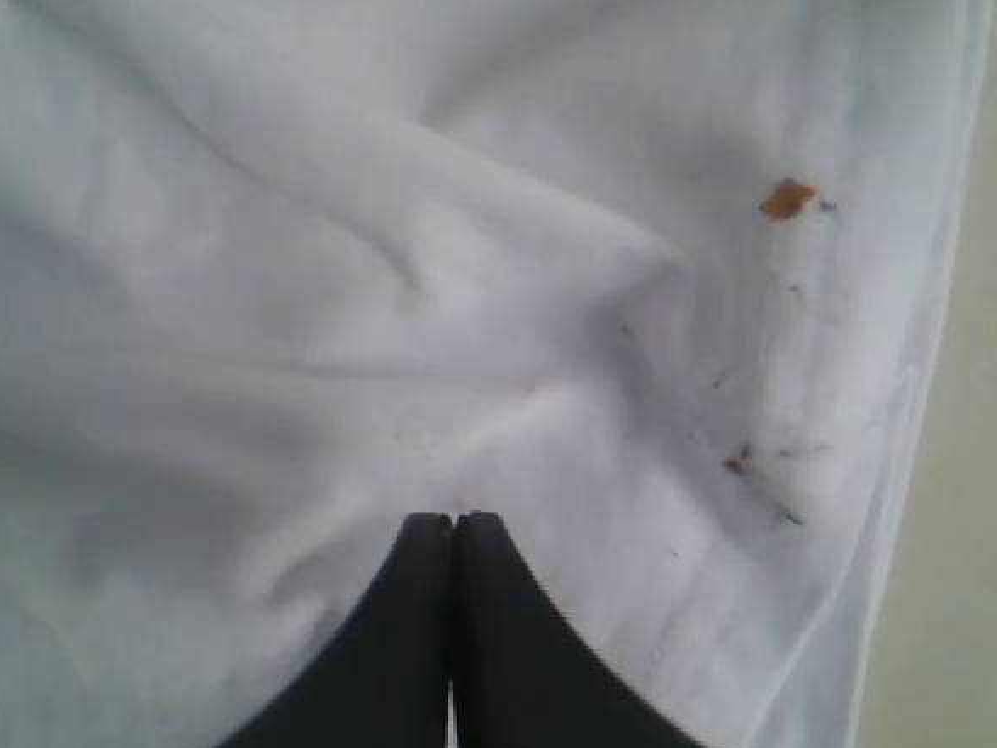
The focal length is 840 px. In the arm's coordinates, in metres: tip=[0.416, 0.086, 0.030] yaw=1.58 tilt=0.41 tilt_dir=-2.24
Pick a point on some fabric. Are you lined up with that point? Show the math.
Fabric: at (301, 257)
Spot straight below the gripper: (536, 465)
Error right in the picture ≈ -0.057 m
Error up in the picture ≈ 0.044 m
Picture right, in the arm's axes = (cos(yaw), sin(yaw)) = (cos(1.58), sin(1.58)) = (-0.009, 1.000)
Picture up, in the arm's axes = (-sin(yaw), cos(yaw)) = (-1.000, -0.009)
Move = error right × picture right + error up × picture up = -0.057 × (-0.009, 1.000) + 0.044 × (-1.000, -0.009) = (-0.043, -0.057) m
Goal = tip + move = (0.416, 0.086) + (-0.043, -0.057) = (0.373, 0.029) m
Distance to move = √((-0.043)² + (-0.057)²) = 0.071 m
Lined up (within 0.02 m)? 0.071 ≥ 0.02, so no
